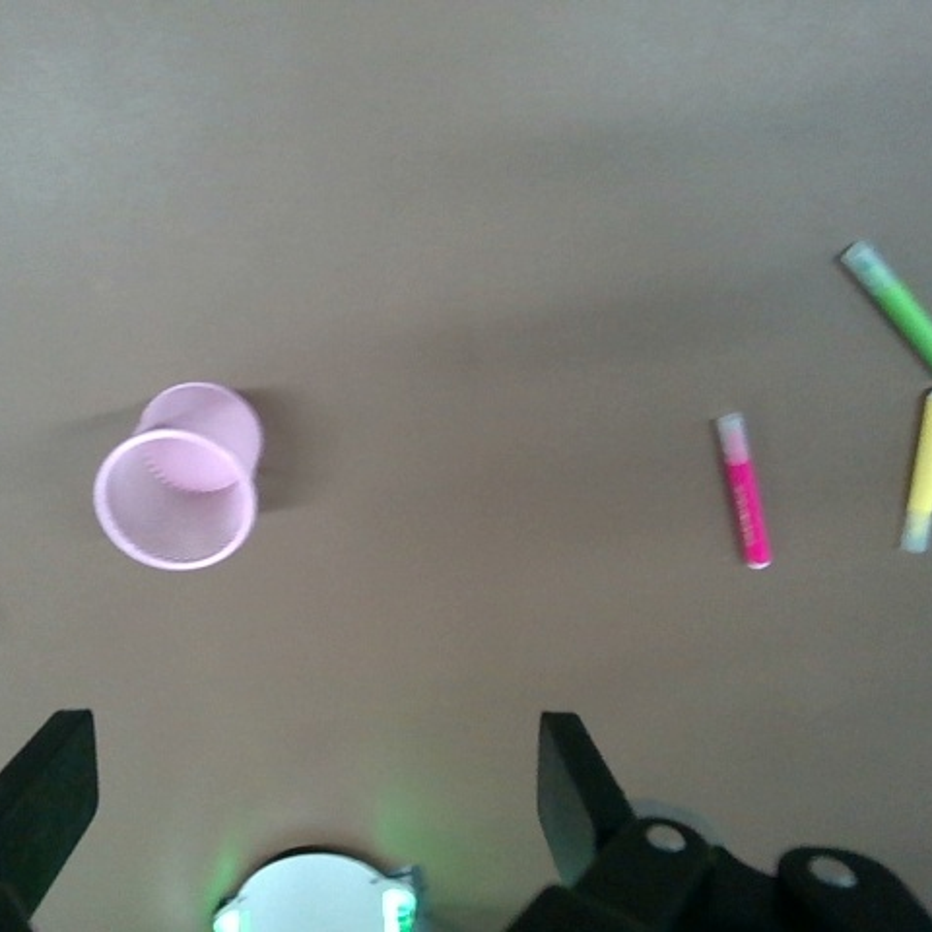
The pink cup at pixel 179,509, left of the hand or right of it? Left, I think.
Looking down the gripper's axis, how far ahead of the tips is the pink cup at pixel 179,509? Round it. About 35 cm.
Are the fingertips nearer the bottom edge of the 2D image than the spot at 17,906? No.
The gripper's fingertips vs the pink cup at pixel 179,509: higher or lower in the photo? The gripper's fingertips are lower in the photo.
